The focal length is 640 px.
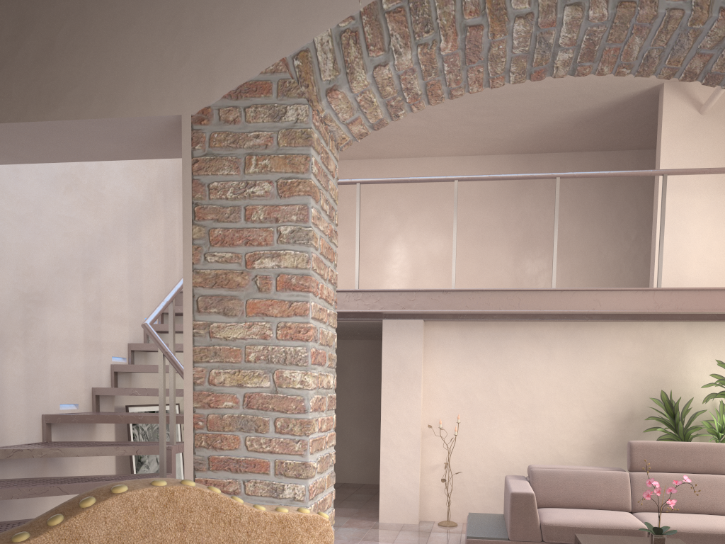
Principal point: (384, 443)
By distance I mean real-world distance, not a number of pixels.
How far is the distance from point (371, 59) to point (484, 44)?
0.37 meters

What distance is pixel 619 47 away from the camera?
2.12 metres

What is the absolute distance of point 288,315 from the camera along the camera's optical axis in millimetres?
2145

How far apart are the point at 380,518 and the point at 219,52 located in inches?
191

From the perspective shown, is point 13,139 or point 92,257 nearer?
point 13,139

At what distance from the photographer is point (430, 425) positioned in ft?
21.0

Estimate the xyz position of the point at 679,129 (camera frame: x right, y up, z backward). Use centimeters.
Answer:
(278, 296, -604)

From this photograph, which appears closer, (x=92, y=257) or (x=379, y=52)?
(x=379, y=52)

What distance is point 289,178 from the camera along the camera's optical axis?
6.94ft

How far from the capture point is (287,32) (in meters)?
2.07

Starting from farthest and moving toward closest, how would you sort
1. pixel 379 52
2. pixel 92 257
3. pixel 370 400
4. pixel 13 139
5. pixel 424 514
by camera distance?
pixel 370 400 > pixel 424 514 > pixel 92 257 > pixel 13 139 > pixel 379 52

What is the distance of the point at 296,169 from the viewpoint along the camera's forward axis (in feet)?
6.90

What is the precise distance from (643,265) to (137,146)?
682cm

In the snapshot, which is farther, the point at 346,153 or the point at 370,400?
the point at 370,400

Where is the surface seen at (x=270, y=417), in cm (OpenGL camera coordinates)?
(-39, 9, -219)

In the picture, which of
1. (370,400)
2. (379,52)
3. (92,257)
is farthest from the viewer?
(370,400)

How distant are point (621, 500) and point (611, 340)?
5.81 feet

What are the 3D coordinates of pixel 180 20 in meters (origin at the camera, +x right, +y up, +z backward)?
(-0.67, 1.39, -2.12)

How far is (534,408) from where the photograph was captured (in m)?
6.35

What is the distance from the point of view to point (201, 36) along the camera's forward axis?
2.11m

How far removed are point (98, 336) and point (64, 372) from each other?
0.50m

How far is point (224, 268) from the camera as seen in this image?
2.17 meters

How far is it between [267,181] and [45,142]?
969mm
